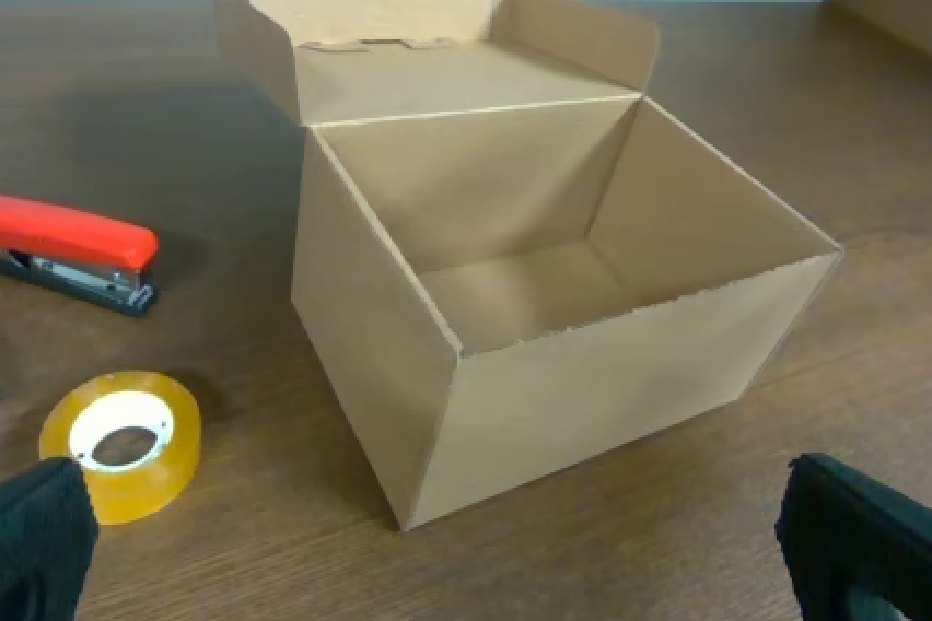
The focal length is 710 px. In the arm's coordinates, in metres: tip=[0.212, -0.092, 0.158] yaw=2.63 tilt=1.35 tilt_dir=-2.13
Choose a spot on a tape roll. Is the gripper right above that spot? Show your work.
Tape roll: pixel (125, 401)
Spot straight below the gripper: below the image
Gap right in the image ~ -0.093 m
Gap up in the image ~ 0.121 m
Image right, in the arm's axes = (cos(yaw), sin(yaw)) = (cos(2.63), sin(2.63)) = (-0.872, 0.490)
Image up, in the arm's axes = (-sin(yaw), cos(yaw)) = (-0.490, -0.872)
Move = gap right * image right + gap up * image up = -0.093 * (-0.872, 0.490) + 0.121 * (-0.490, -0.872) = (0.022, -0.151) m
Goal = tip + move = (0.212, -0.092) + (0.022, -0.151) = (0.234, -0.243) m
Length of the move = sqrt(0.022**2 + (-0.151)**2) = 0.153 m
Lined up (within 0.02 m)? 0.153 >= 0.02, so no
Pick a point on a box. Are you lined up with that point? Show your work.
Box: pixel (558, 276)
Spot straight below the gripper: below the image
Gap right in the image ~ 0.102 m
Gap up in the image ~ 0.251 m
Image right, in the arm's axes = (cos(yaw), sin(yaw)) = (cos(2.63), sin(2.63)) = (-0.872, 0.490)
Image up, in the arm's axes = (-sin(yaw), cos(yaw)) = (-0.490, -0.872)
Move = gap right * image right + gap up * image up = 0.102 * (-0.872, 0.490) + 0.251 * (-0.490, -0.872) = (-0.212, -0.169) m
Goal = tip + move = (0.212, -0.092) + (-0.212, -0.169) = (0.000, -0.261) m
Length of the move = sqrt((-0.212)**2 + (-0.169)**2) = 0.271 m
Lined up (within 0.02 m)? 0.271 >= 0.02, so no
